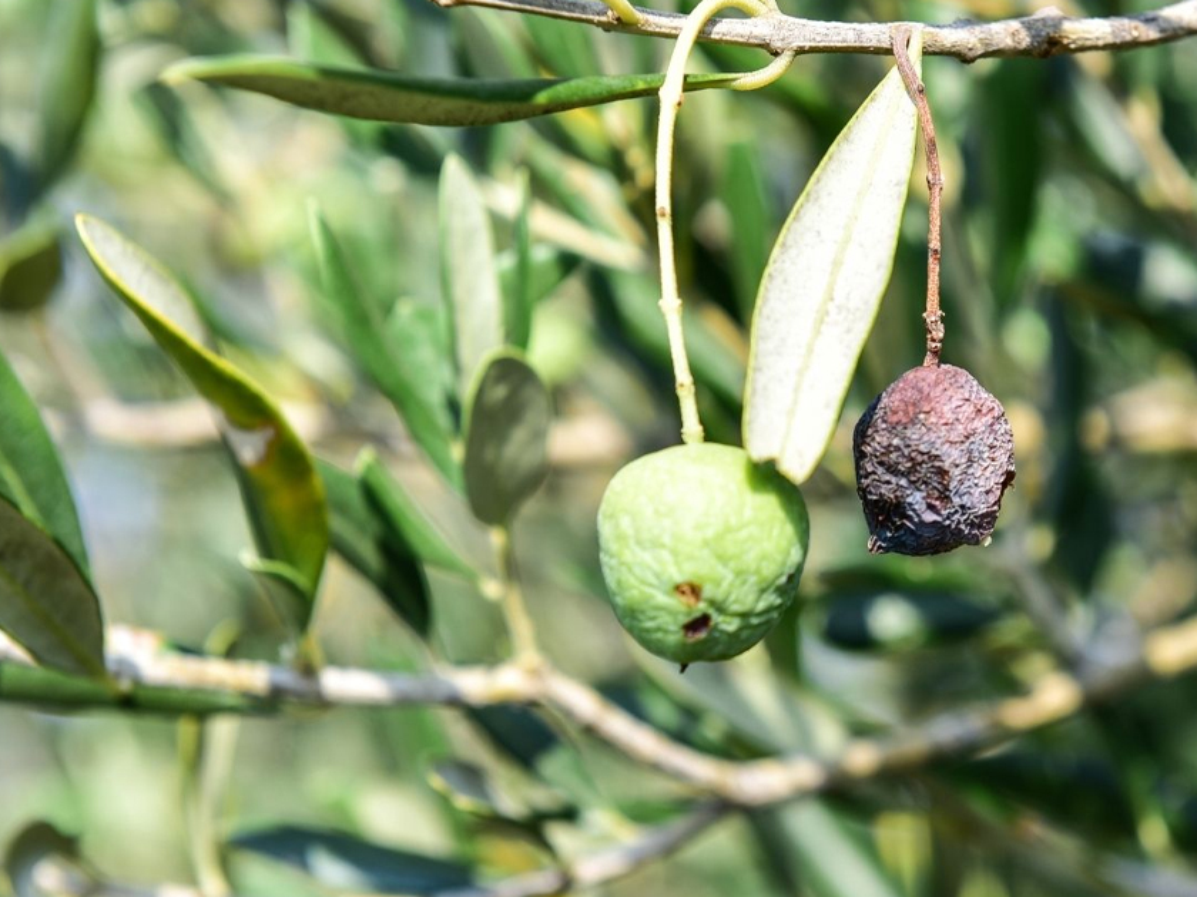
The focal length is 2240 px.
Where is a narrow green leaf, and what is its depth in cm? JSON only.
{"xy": [422, 91], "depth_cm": 19.0}
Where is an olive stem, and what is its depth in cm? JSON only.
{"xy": [932, 191], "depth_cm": 19.2}
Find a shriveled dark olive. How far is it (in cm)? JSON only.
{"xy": [932, 462], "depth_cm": 19.2}
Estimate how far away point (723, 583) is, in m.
0.19
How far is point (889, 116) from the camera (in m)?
0.19
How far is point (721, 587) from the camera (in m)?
0.19
